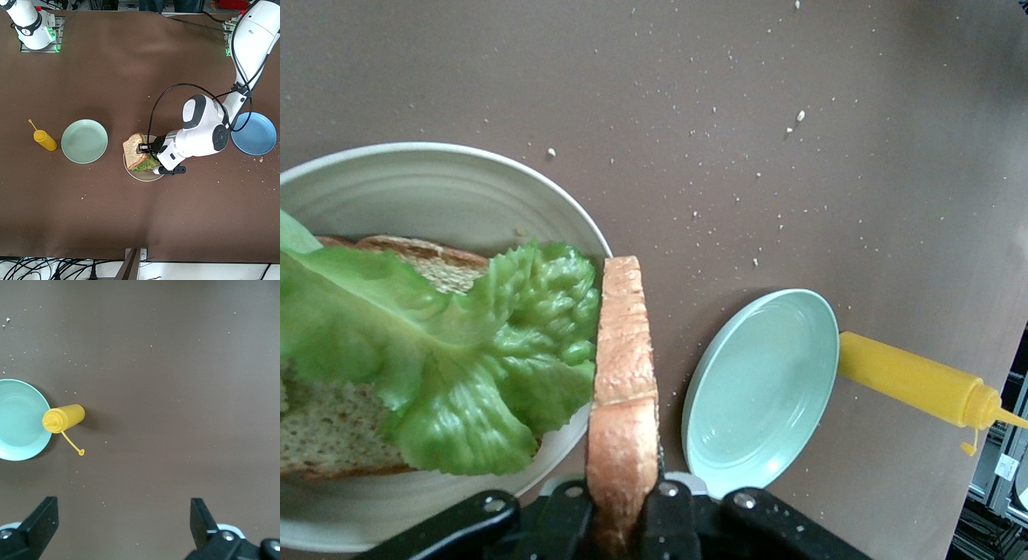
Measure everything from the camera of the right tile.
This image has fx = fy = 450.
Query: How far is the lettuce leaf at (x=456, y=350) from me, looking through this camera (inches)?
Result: Approx. 8.2 inches
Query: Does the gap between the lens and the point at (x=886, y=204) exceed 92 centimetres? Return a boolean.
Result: False
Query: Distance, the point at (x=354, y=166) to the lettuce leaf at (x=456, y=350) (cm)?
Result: Approx. 8.8 centimetres
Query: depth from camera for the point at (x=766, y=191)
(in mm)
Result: Approx. 373 millimetres
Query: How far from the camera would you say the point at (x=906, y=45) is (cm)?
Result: Approx. 44.5 centimetres
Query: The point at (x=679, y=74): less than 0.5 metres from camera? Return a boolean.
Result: True
